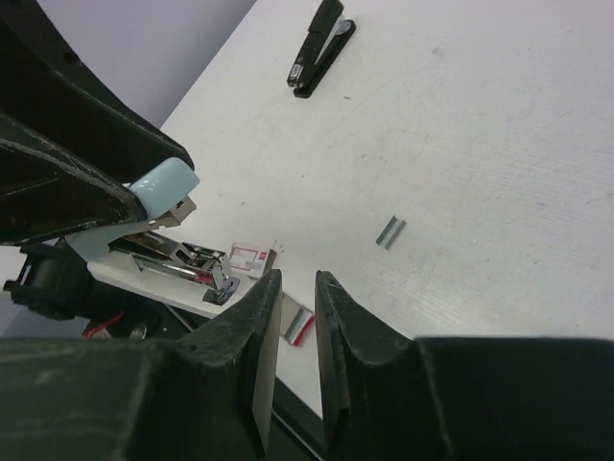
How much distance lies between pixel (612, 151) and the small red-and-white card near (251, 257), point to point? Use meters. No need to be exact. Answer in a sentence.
The estimated distance from the small red-and-white card near (251, 257) to pixel (612, 151) is 0.38 m.
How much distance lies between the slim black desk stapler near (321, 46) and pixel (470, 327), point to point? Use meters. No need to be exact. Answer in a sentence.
The estimated distance from pixel (470, 327) to the slim black desk stapler near (321, 46) is 0.44 m.
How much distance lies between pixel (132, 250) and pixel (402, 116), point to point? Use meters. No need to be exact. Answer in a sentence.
The estimated distance from pixel (402, 116) to pixel (132, 250) is 0.37 m.
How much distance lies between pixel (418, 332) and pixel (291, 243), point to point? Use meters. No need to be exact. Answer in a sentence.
The estimated distance from pixel (291, 243) to pixel (418, 332) is 0.19 m.
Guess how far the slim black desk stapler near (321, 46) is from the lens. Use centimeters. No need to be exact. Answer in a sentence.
In this image, the depth of the slim black desk stapler near (321, 46) is roughly 56 cm.
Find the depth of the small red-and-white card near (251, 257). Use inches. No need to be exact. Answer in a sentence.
Measured from the camera, the small red-and-white card near (251, 257) is 18 in away.
